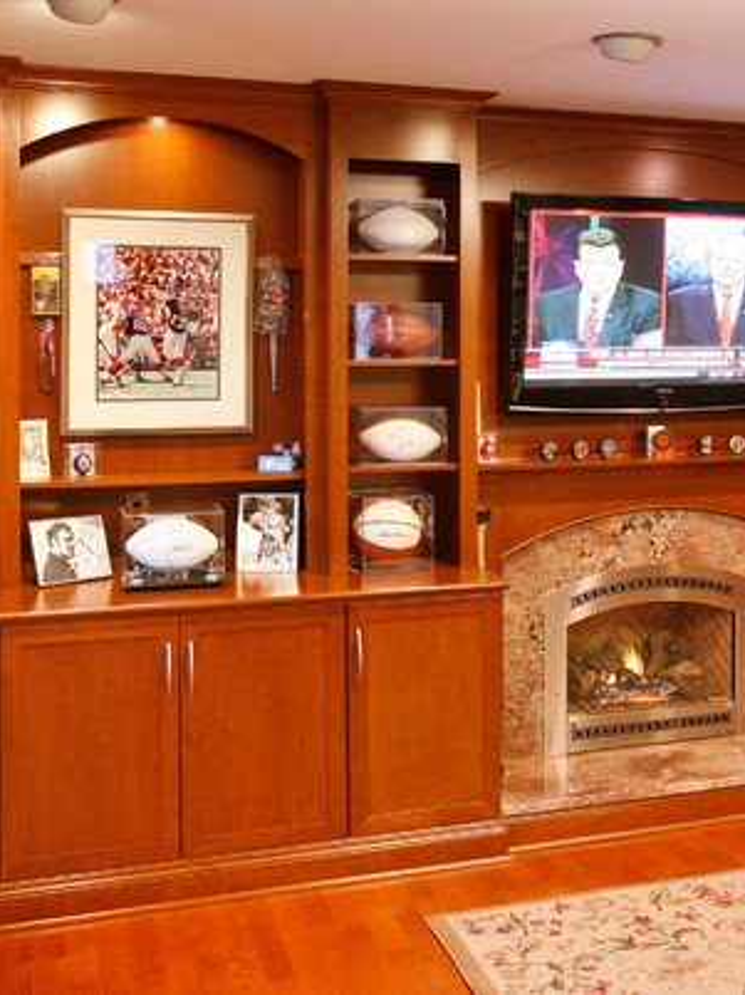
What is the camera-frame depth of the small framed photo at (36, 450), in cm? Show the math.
Opposite edges: (34, 418), (35, 483)
Real size parallel to the image plane ≈ 20.1 cm
Apparent size = √((35 − 34)² + (483 − 418)²) = 65 px
Focal length ≈ 1440 px
Depth = focal length × real size ÷ apparent size = 1440 × 20.1 ÷ 65 = 445.3 cm
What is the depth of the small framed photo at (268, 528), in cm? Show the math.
Opposite edges: (268, 492), (268, 574)
Real size parallel to the image plane ≈ 26.7 cm
Apparent size = 574 − 492 = 82 px
Depth = focal length × real size ÷ apparent size = 1440 × 26.7 ÷ 82 = 468.9 cm
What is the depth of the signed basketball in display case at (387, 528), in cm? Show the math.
Opposite edges: (350, 528), (434, 528)
Real size parallel to the image plane ≈ 27.4 cm
Apparent size = 434 − 350 = 84 px
Depth = focal length × real size ÷ apparent size = 1440 × 27.4 ÷ 84 = 469.7 cm
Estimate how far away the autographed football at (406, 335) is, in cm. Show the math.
Opposite edges: (371, 333), (442, 333)
Real size parallel to the image plane ≈ 23.2 cm
Apparent size = 442 − 371 = 71 px
Depth = focal length × real size ÷ apparent size = 1440 × 23.2 ÷ 71 = 470.5 cm
